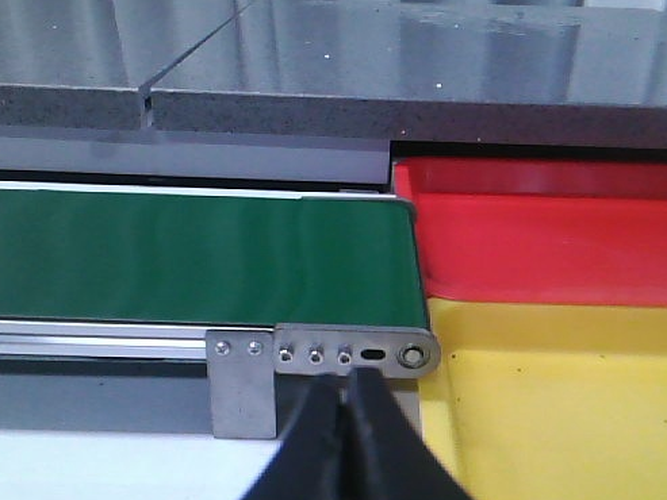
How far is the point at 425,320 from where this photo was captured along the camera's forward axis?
331 mm

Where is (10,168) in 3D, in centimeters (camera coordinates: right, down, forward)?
(-31.3, -7.9, 65.3)

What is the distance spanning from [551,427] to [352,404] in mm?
291

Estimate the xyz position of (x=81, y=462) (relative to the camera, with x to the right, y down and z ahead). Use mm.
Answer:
(-125, 106, 338)

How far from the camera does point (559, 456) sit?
0.340 meters

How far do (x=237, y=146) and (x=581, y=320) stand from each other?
0.355 m

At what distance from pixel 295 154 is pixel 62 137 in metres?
0.218

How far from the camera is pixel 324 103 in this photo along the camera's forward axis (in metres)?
0.590

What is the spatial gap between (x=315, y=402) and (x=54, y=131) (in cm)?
60.2

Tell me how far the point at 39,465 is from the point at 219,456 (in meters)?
0.088

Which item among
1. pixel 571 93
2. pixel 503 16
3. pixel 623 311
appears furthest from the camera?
pixel 503 16

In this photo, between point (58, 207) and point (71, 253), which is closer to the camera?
point (71, 253)

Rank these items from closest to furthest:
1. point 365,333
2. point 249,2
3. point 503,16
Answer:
point 365,333 → point 503,16 → point 249,2

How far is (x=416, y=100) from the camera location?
1.912ft

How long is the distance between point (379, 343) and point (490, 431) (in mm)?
85

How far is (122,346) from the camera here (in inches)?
12.95

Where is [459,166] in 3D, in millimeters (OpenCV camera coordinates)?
(117, -78, 619)

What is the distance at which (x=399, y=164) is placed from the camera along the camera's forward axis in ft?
2.042

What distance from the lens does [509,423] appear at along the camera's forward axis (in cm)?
36.0

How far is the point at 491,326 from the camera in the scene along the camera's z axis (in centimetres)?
41.5

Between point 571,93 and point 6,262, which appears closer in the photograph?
point 6,262

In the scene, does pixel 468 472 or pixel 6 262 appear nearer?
pixel 468 472

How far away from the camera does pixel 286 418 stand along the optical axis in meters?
0.361
